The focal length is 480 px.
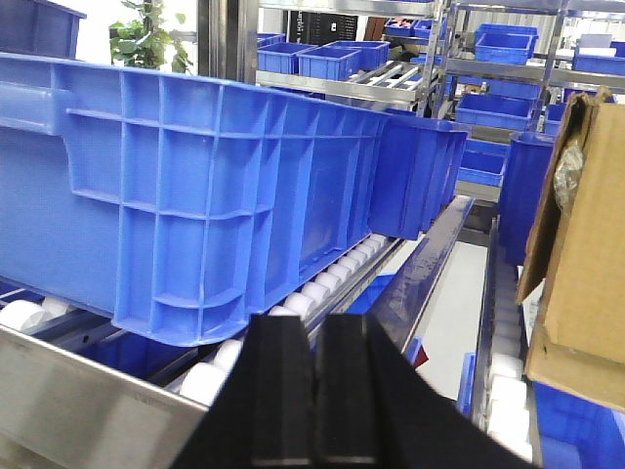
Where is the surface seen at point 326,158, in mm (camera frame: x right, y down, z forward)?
(15, -55, 458)

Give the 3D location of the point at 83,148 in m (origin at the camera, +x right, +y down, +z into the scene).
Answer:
(-0.146, -0.044, 0.315)

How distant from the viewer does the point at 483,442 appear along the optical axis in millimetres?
68

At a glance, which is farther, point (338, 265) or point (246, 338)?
point (338, 265)

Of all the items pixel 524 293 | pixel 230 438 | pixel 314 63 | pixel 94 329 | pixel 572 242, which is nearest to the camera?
pixel 230 438

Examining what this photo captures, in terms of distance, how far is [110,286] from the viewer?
1.084 feet

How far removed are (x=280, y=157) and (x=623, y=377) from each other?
27.4cm

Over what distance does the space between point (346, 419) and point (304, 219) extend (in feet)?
1.119

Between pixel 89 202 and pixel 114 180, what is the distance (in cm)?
2.6

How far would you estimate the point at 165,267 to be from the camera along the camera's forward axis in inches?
12.09

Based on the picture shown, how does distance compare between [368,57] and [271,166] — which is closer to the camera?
[271,166]

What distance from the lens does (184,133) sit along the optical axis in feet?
0.934

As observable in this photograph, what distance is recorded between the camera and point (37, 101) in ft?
0.987

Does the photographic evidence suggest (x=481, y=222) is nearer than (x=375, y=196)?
No

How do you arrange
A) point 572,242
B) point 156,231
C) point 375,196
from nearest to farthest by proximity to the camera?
point 156,231 → point 572,242 → point 375,196

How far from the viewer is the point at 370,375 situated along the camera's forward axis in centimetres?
8.9

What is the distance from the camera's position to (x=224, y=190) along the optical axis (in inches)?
11.92

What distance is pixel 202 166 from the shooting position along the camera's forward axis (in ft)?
0.949

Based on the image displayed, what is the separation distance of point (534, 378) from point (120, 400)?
27.6cm

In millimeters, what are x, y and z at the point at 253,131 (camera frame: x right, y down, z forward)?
(-37, -55, 312)

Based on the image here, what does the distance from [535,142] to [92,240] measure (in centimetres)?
51.7

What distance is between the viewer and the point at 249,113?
0.988 feet

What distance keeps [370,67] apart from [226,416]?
9.779 ft
